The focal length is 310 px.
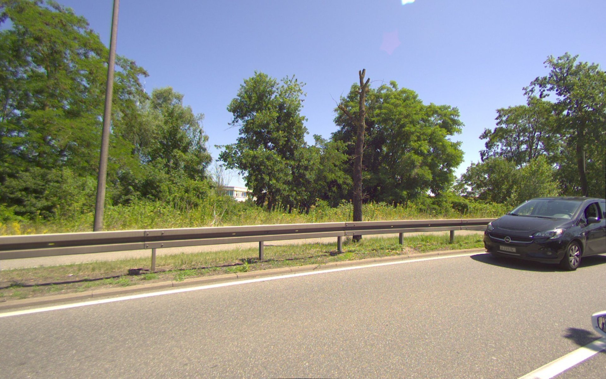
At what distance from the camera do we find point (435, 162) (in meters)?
24.4

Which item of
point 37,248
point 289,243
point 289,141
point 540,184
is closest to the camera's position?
point 37,248

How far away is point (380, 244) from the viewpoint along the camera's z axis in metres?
7.77

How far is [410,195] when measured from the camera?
77.0ft

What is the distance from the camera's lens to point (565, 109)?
15250 mm

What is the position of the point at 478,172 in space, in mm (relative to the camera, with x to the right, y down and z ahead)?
(17788, -1934, 31994)

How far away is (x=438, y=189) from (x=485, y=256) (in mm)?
17350

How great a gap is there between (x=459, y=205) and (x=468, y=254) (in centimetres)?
1773

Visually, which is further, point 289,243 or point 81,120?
point 81,120

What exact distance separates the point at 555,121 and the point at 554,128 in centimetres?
170

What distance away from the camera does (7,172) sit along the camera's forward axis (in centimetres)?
1374

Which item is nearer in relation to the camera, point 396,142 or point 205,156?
point 396,142

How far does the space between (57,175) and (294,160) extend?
1292 centimetres

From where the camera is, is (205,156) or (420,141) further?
(205,156)

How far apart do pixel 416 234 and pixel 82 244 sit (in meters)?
8.43

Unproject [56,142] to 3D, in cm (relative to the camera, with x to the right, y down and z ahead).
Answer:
(-1099, -208, 1375)

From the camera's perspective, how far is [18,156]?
14467 millimetres

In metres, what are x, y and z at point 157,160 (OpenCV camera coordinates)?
(-9.68, -1.95, 20.36)

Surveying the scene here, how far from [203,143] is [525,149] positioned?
3947 cm

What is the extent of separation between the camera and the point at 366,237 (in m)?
9.22

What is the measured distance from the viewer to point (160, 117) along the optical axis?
78.9 feet

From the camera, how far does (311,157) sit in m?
22.0

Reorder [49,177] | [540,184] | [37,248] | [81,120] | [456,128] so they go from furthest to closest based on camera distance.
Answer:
[456,128]
[540,184]
[81,120]
[49,177]
[37,248]
